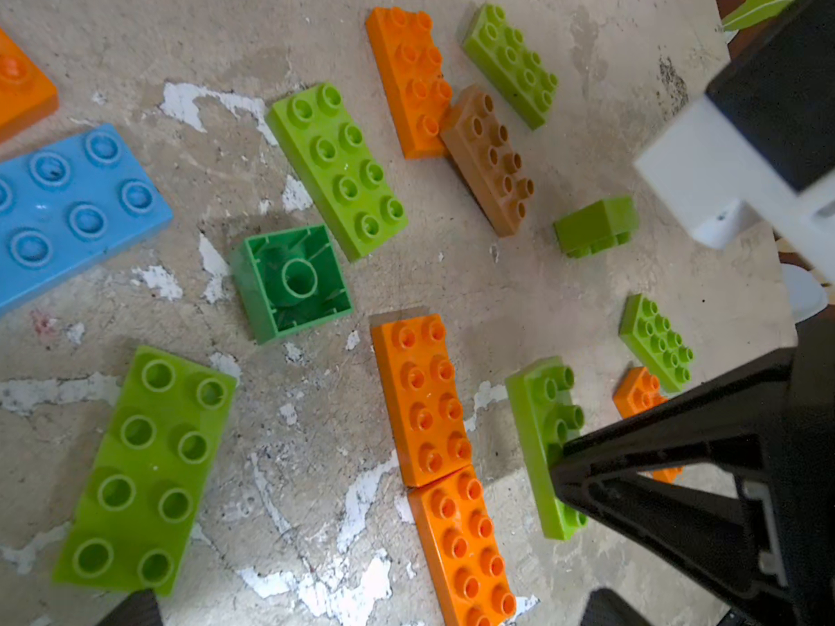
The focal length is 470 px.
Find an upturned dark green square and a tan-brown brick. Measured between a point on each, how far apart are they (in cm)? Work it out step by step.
Upturned dark green square: at (295, 282), depth: about 16.5 cm
Tan-brown brick: at (487, 158), depth: about 21.8 cm
Offset in the image plane: about 10.2 cm
Depth offset = 21.8 - 16.5 = 5.3 cm
Total distance = sqrt(offset in the image plane^2 + depth offset^2) = sqrt(10.2^2 + 5.3^2) = 11.5 cm
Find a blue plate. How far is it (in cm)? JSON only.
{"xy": [20, 224], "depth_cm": 12.8}
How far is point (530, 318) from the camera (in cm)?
25.4
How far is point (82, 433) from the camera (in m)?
0.137
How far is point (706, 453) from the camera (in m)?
0.127
